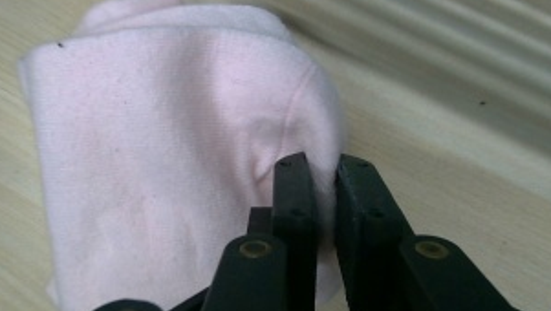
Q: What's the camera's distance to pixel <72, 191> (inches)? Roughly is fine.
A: 4 inches
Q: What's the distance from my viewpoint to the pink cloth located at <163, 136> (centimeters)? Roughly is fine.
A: 9 centimeters
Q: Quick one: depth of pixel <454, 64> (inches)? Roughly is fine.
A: 5 inches
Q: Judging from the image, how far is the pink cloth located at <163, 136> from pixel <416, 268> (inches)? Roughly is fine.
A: 2 inches
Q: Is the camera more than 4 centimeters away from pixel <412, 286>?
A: yes
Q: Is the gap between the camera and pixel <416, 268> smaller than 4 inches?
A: yes
